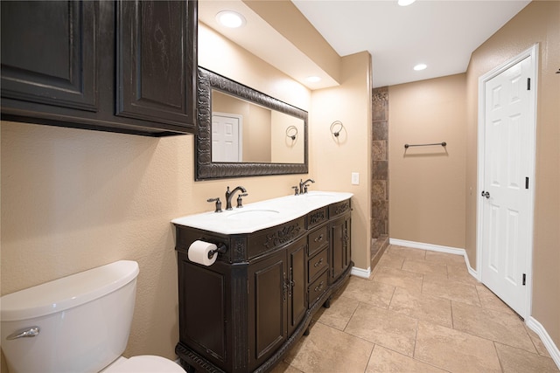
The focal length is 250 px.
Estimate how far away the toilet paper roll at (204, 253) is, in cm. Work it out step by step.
Edges: (187, 253), (218, 253)
Real span ≈ 15.3 cm
Apparent span = 218 - 187 = 31 px
Depth = focal length * real span / apparent span = 250 * 15.3 / 31 = 123.4 cm
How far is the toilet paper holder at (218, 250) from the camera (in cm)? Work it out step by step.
Edges: (207, 256), (227, 245)
Real span ≈ 11.6 cm
Apparent span = sqrt((227 - 207)^2 + (256 - 245)^2) = 23 px
Depth = focal length * real span / apparent span = 250 * 11.6 / 23 = 126.1 cm
